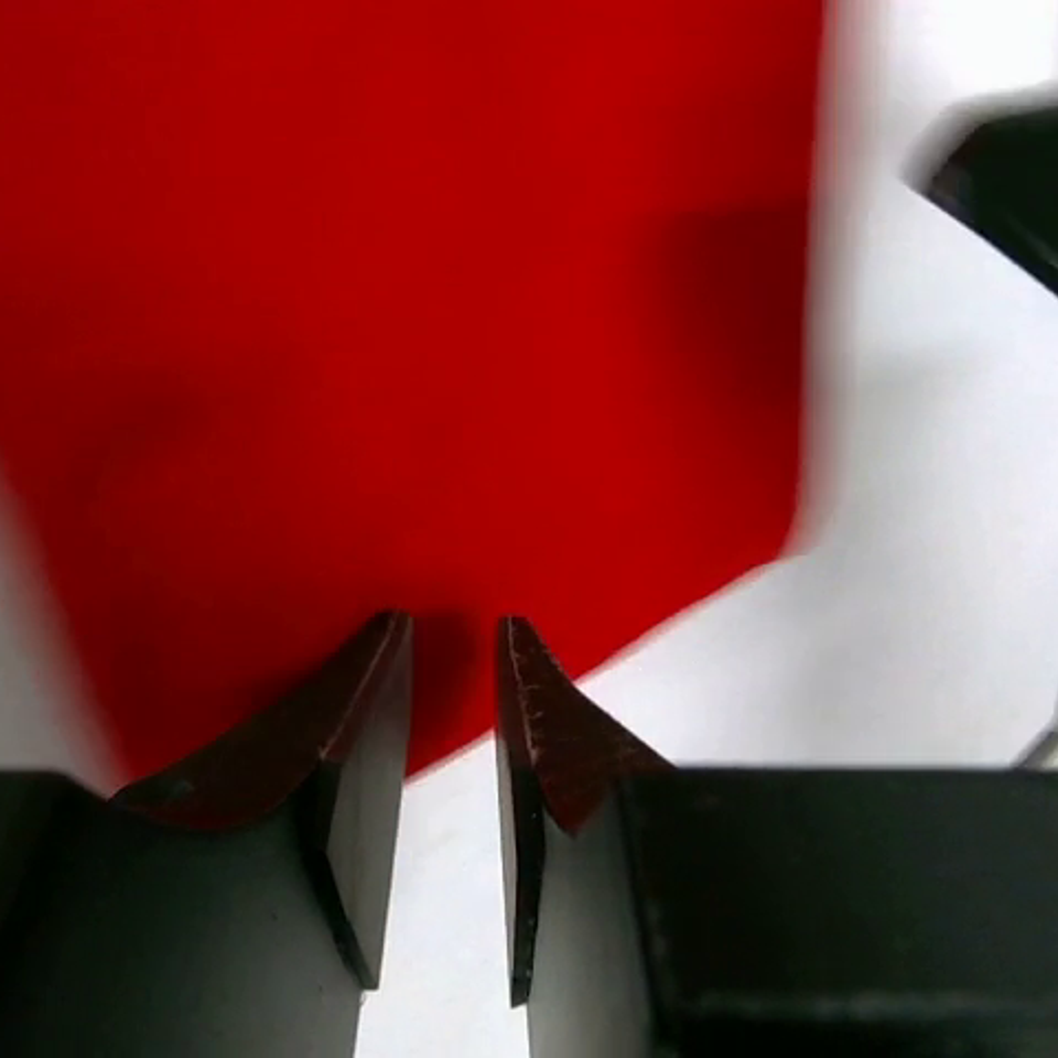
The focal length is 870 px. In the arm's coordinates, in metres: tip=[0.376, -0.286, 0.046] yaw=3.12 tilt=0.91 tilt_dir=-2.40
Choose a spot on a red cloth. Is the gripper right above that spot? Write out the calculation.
Red cloth: at (333, 309)
Going straight down, the gripper lands at: (358, 592)
Offset right in the image ≈ -0.003 m
Offset up in the image ≈ 0.054 m
Image right, in the arm's axes = (cos(yaw), sin(yaw)) = (cos(3.12), sin(3.12)) = (-1.000, 0.022)
Image up, in the arm's axes = (-sin(yaw), cos(yaw)) = (-0.022, -1.000)
Move = offset right × image right + offset up × image up = -0.003 × (-1.000, 0.022) + 0.054 × (-0.022, -1.000) = (0.002, -0.054) m
Target = tip + move = (0.376, -0.286) + (0.002, -0.054) = (0.378, -0.340) m
Length of the move = √(0.002² + (-0.054)²) = 0.054 m
Lined up (within 0.02 m)? 0.054 ≥ 0.02, so no
